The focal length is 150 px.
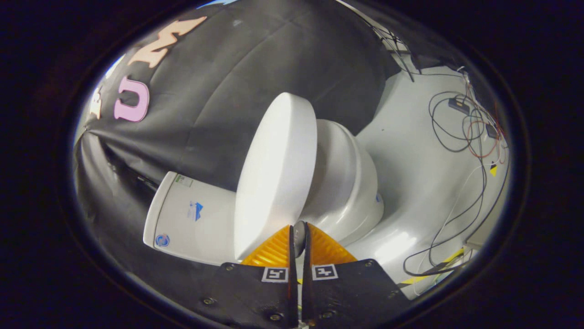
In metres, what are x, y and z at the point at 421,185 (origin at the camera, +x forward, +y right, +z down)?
(0.386, 0.443, 0.061)

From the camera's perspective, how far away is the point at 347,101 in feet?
1.984

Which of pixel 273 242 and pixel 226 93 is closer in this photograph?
pixel 273 242

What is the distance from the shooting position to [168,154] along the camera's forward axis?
0.623 metres

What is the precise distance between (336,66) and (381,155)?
493 mm

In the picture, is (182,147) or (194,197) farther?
(182,147)

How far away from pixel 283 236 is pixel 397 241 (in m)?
0.478

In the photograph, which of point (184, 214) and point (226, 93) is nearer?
point (184, 214)

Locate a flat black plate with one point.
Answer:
[249,293]

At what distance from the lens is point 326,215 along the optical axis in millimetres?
226

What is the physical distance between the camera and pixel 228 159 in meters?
0.747

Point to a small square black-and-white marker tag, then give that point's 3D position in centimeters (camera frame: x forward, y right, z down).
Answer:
(274, 274), at (6.1, -1.1, 6.4)

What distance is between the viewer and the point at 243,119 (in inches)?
23.81

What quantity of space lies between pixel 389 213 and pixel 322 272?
521 mm

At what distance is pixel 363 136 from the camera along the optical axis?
720 millimetres

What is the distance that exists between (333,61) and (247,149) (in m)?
0.635

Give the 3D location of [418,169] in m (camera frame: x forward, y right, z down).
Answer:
(0.422, 0.456, -0.006)

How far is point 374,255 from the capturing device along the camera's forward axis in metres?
0.392

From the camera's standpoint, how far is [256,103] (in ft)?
1.843
